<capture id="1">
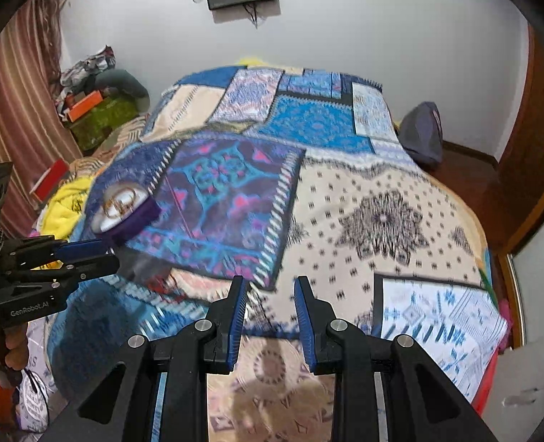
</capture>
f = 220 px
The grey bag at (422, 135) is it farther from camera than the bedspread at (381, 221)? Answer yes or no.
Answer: yes
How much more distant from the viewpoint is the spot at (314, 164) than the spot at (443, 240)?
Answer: Approximately 110 millimetres.
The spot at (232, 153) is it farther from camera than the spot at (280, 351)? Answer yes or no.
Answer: yes
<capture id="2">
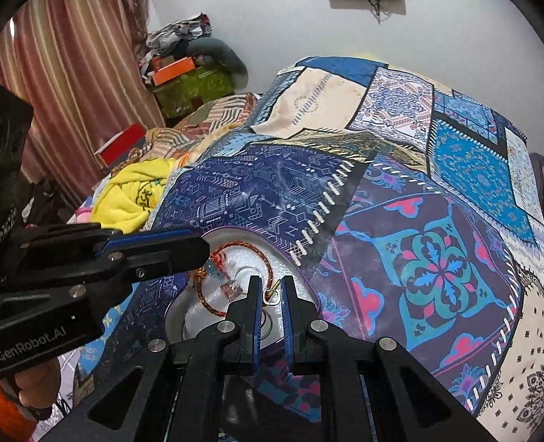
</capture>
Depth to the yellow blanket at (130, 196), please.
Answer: Depth: 388 millimetres.
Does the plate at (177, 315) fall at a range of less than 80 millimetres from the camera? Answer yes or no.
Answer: no
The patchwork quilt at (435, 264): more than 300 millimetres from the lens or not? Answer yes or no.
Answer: no
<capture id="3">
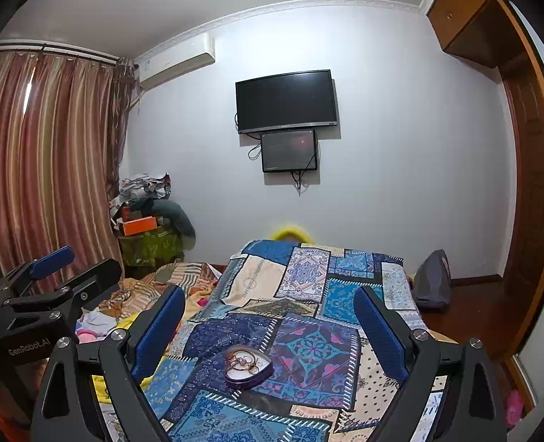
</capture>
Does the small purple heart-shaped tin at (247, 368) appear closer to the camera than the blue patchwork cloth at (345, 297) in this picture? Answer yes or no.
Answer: yes
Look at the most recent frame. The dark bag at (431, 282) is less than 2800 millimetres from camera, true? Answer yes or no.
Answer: yes
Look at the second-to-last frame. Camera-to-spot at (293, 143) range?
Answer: Maybe 246 millimetres.
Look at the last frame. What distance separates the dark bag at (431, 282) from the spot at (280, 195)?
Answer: I'd say 1311 millimetres.
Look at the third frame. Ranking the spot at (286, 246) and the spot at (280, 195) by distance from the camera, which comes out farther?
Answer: It's the spot at (280, 195).
